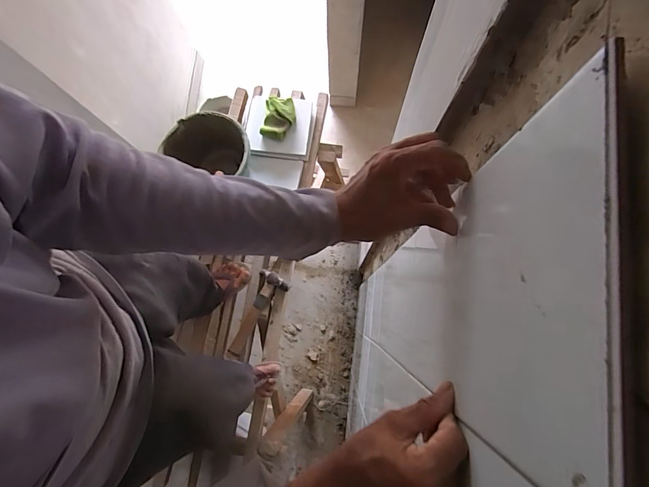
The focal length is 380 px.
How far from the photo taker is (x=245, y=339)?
117.0 cm

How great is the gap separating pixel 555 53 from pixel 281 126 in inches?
42.46

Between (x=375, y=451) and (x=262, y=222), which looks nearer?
(x=375, y=451)

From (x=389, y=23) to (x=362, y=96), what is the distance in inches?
18.46

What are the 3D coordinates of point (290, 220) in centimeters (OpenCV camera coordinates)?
(-3.0, -2.0, 33.9)

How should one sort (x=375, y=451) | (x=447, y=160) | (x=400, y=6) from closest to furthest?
(x=375, y=451) < (x=447, y=160) < (x=400, y=6)

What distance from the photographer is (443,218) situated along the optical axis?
342 mm

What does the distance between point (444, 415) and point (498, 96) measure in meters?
0.27

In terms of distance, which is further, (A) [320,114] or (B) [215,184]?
(A) [320,114]

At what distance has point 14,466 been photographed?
0.754 feet

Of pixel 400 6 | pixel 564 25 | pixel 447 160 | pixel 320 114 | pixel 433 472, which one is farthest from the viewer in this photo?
pixel 400 6

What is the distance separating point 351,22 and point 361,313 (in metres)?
1.36

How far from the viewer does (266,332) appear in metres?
1.21

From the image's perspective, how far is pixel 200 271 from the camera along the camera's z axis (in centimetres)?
83.4

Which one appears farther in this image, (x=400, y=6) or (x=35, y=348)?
(x=400, y=6)

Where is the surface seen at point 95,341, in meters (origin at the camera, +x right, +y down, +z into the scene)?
(-0.177, 0.076, 0.296)

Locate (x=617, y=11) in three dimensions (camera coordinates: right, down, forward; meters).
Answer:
(0.140, -0.111, 0.179)

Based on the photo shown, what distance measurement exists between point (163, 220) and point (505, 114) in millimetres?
294

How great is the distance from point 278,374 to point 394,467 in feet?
3.18

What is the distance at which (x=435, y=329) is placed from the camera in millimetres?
1913

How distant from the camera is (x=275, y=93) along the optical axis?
132.2 cm

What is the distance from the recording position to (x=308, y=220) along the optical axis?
341 millimetres

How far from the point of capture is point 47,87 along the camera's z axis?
43.79 inches
